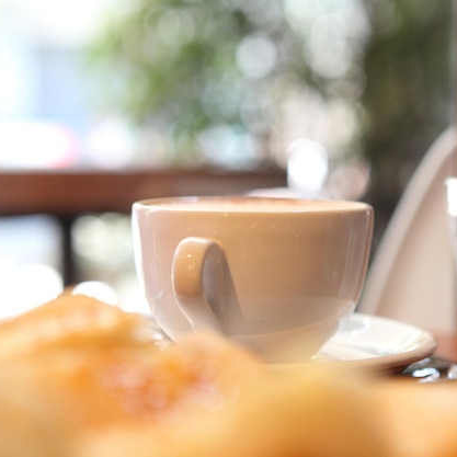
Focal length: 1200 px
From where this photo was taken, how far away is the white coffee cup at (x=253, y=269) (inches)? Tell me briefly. I'd say 20.0 in.
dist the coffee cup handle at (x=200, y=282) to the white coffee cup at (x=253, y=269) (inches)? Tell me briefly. That's roughly 1.0 in.
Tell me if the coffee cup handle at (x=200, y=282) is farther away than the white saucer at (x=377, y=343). Nope
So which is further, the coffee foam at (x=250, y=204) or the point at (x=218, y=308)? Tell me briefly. The coffee foam at (x=250, y=204), I'd say.
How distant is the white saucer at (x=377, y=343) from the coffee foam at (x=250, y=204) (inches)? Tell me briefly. Looks like 4.1 in.
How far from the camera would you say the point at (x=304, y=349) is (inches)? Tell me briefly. It's roughly 21.2 in from the lens.
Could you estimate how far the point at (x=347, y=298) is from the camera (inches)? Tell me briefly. 21.1 in from the camera.
